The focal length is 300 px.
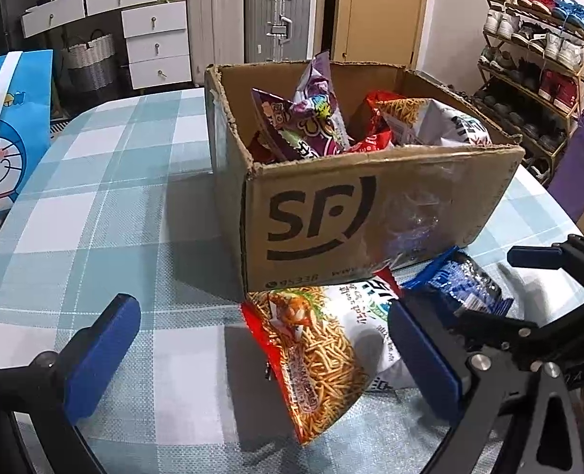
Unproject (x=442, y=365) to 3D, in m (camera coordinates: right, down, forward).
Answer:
(0.046, 0.039, 0.075)

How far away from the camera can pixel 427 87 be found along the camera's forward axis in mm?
341

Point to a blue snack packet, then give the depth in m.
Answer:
(460, 280), 0.258 m

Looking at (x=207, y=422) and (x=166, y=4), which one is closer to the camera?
(x=207, y=422)

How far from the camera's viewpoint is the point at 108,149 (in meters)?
0.436

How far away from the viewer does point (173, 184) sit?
0.381 m

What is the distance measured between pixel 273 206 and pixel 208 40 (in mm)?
2476

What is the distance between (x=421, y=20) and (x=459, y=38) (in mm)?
607

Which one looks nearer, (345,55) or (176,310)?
(176,310)

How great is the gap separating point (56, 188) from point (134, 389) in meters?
0.354

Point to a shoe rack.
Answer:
(532, 68)

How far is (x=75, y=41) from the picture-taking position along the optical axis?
168.1 centimetres

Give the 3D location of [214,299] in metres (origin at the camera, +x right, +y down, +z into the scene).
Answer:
(-0.073, 0.060, 0.272)

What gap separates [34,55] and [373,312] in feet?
2.435

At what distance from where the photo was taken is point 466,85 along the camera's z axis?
2.484 metres

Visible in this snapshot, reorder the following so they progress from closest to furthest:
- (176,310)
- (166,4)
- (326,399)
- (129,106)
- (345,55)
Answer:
(326,399) < (176,310) < (129,106) < (166,4) < (345,55)

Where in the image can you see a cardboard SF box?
(368, 218)

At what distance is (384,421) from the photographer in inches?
7.62

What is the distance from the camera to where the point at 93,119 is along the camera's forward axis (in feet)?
1.706

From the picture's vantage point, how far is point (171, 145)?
1.475 ft
